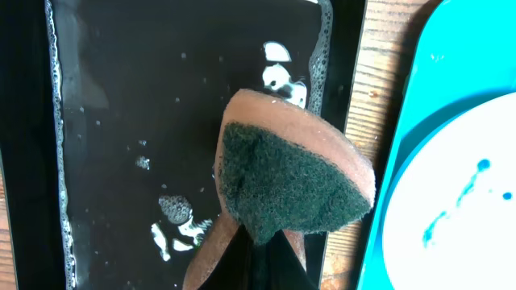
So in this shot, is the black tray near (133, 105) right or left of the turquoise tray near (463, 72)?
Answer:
Left
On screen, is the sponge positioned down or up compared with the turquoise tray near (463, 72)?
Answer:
Down
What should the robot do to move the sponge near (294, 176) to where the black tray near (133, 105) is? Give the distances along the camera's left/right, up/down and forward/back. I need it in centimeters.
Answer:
Left: 9.4 centimeters; up: 3.6 centimeters; forward: 9.0 centimeters
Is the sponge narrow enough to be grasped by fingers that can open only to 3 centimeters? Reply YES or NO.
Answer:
NO
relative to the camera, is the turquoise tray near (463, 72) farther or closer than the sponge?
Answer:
Farther
